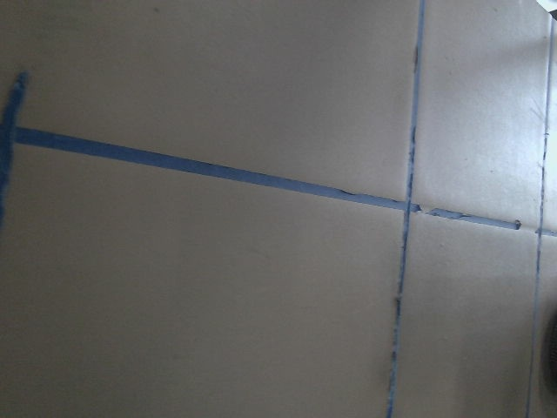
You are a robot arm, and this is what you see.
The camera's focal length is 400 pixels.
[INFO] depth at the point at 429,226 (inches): 19.9
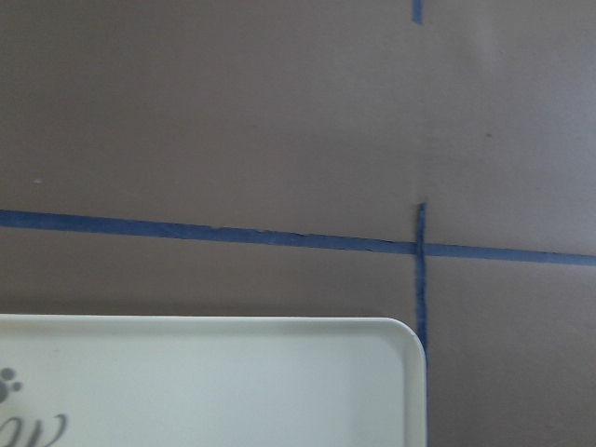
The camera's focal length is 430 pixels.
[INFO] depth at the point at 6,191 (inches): 10.0
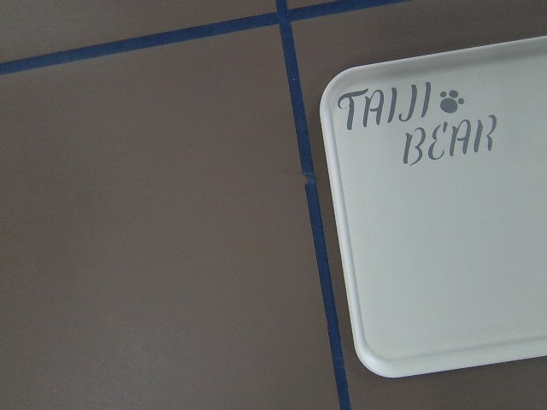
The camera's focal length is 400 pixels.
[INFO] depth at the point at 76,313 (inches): 14.2
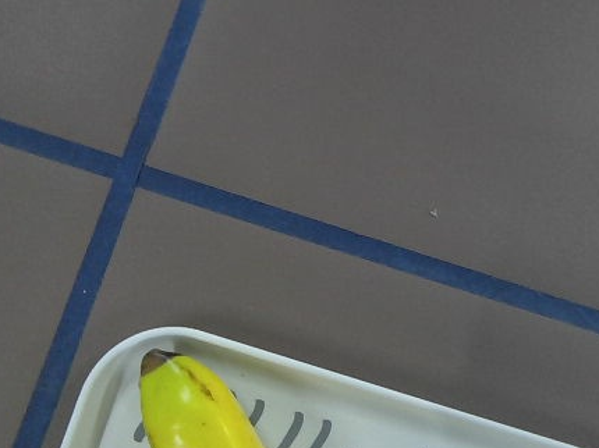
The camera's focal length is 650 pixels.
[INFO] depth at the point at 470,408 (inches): 10.4
